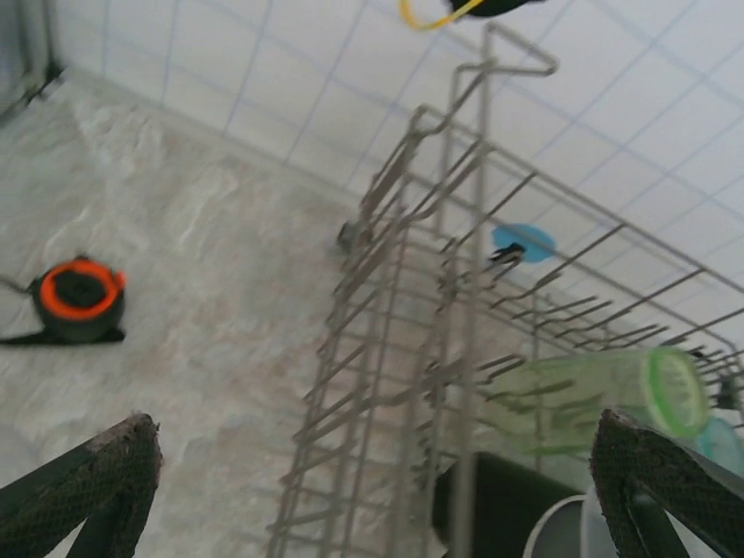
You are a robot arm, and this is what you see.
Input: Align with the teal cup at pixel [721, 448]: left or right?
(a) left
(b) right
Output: (b)
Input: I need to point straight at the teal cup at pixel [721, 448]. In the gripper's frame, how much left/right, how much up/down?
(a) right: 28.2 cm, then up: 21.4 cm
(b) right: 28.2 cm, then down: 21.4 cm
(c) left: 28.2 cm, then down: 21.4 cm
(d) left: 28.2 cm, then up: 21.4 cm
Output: (b)
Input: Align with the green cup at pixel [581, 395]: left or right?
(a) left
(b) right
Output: (b)
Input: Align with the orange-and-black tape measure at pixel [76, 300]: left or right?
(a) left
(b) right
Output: (a)
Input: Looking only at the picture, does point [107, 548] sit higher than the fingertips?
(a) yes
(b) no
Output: (b)
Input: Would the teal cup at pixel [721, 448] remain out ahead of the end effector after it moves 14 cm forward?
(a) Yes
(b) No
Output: (a)
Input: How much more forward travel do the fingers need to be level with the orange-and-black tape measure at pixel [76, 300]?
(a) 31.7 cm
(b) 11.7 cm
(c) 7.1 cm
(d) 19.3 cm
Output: (d)
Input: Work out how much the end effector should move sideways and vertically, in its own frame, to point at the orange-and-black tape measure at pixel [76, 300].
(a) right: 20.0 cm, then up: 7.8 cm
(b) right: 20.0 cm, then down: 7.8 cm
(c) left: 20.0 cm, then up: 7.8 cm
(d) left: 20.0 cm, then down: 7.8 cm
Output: (d)
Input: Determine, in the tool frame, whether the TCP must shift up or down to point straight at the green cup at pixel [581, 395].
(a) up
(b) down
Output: (b)
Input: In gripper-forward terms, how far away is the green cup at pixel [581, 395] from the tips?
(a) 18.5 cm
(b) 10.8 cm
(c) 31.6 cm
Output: (a)
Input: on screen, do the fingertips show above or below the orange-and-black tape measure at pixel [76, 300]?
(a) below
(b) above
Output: (a)
